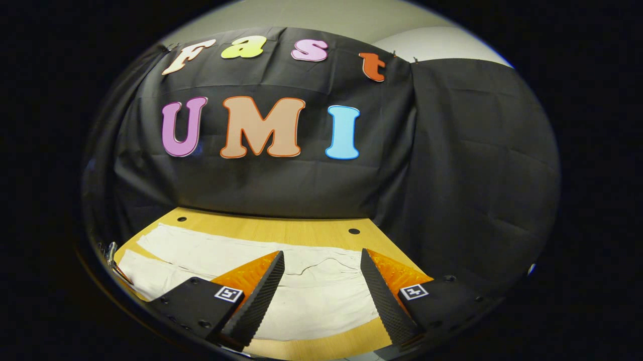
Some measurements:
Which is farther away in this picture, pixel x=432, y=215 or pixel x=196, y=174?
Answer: pixel x=432, y=215
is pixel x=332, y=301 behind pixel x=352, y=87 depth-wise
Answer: No
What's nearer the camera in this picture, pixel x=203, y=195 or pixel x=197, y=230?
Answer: The closer one is pixel x=197, y=230.
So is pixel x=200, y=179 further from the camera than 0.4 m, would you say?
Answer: Yes
